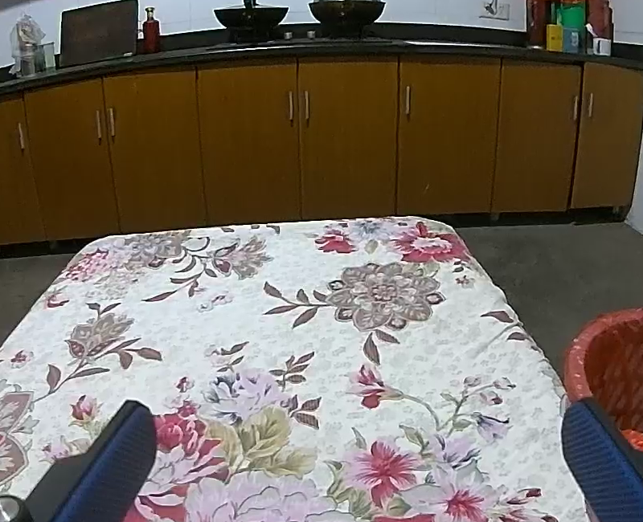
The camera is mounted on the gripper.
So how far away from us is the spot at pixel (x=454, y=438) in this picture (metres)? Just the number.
0.329
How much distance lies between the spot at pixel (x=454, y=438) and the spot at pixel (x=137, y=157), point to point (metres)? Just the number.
1.764
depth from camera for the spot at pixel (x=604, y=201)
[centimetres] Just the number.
200.0
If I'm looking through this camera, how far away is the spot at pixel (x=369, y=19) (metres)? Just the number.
1.865
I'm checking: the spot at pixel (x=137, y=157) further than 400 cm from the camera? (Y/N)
N
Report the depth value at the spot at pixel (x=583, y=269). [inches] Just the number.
64.8
